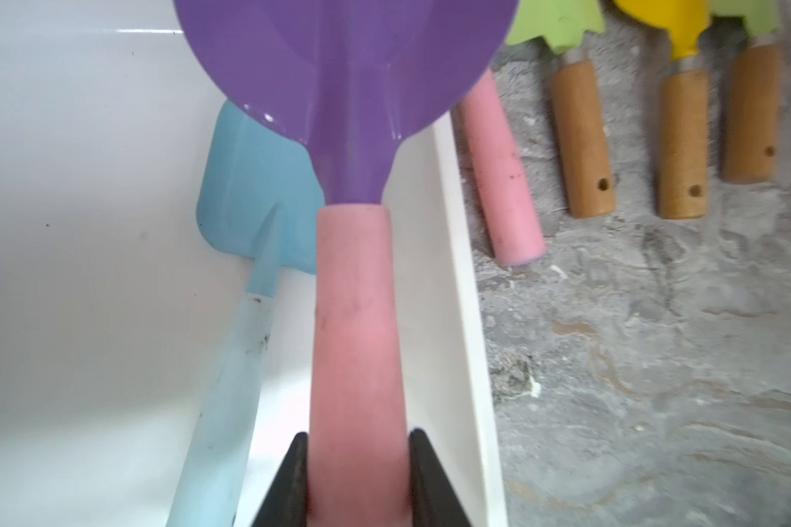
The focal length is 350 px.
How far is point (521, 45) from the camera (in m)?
0.21
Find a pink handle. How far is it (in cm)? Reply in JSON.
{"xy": [357, 444], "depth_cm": 6.9}
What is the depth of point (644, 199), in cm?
21.9
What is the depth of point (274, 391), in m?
0.17
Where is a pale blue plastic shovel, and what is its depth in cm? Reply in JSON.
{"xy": [260, 204], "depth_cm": 16.1}
